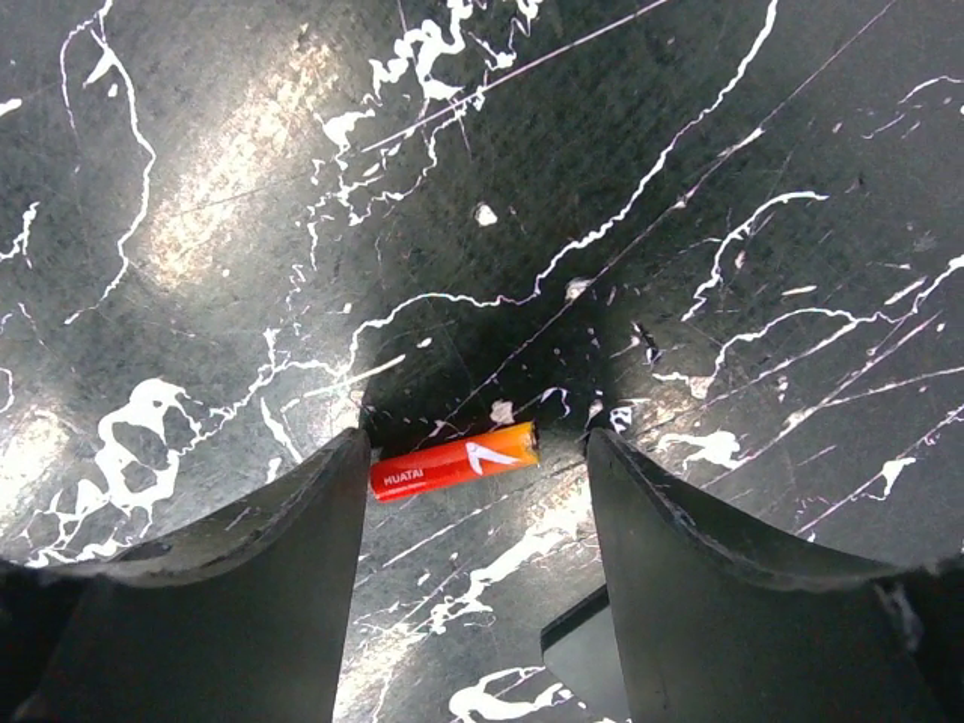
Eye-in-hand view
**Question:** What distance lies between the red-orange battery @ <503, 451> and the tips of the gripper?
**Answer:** 7 millimetres

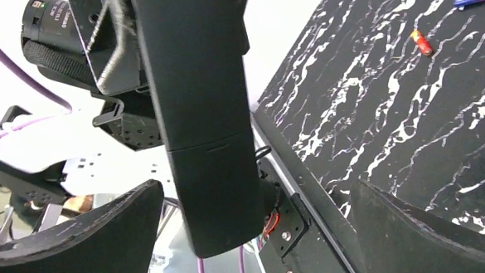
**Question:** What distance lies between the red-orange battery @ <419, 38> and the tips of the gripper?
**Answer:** 377 millimetres

